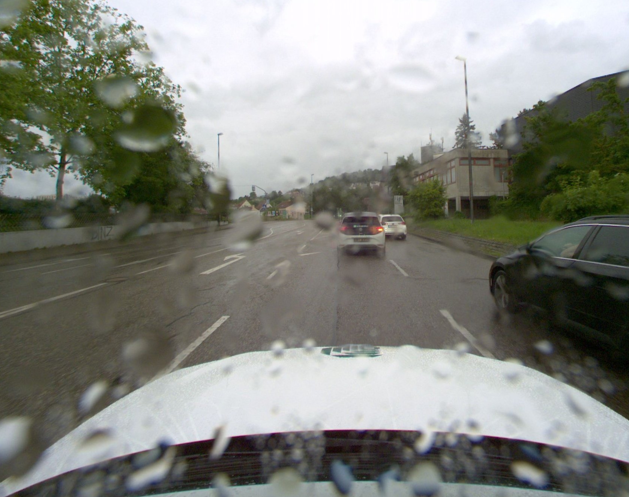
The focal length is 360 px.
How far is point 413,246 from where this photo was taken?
15852 mm

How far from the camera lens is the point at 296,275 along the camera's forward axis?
29.4 feet

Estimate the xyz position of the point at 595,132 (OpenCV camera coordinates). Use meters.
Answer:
(17.25, -6.92, 20.22)

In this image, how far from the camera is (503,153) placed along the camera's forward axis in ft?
117

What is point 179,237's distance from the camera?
86.9ft

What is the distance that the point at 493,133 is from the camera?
6136 centimetres

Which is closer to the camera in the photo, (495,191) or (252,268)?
(252,268)

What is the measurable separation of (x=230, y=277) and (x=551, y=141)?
871 inches

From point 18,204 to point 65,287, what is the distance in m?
19.9

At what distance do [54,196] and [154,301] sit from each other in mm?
19516

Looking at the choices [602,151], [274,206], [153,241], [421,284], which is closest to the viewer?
[421,284]

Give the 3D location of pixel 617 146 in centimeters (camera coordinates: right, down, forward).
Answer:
(1725, -568, 1873)

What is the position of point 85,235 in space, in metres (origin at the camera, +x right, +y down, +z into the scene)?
(-12.48, -0.81, 21.30)

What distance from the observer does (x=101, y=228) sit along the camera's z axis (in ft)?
73.8

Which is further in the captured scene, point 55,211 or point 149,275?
point 55,211

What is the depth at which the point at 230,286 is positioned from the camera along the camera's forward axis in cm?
792

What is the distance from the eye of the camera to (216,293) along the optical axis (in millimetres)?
7249

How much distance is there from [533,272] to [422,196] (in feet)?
77.4

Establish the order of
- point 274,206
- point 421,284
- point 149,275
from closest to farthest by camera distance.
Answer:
point 421,284
point 149,275
point 274,206

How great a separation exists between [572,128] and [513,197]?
5.97 metres

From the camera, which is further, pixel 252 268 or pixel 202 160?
pixel 202 160

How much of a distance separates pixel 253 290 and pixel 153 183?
22.0 metres

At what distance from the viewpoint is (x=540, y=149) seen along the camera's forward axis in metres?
24.5
